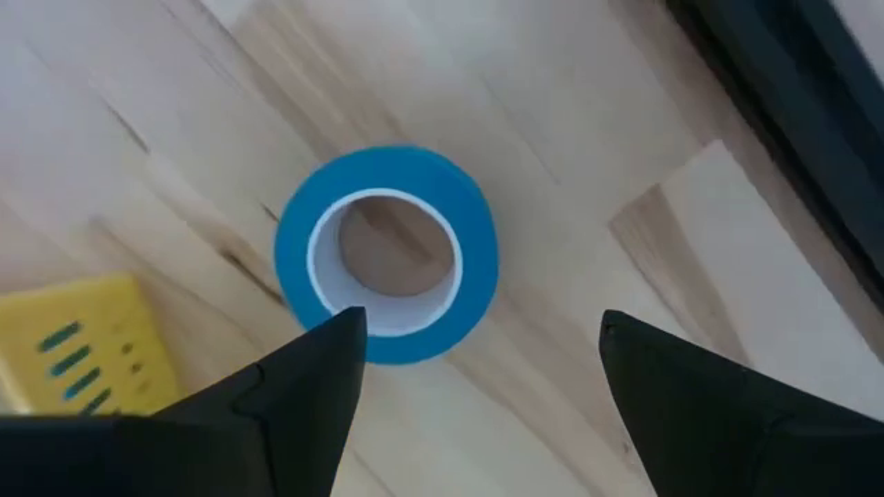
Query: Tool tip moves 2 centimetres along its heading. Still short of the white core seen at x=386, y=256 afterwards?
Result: Yes
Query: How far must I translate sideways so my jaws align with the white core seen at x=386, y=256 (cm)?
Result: Left: 2.9 centimetres
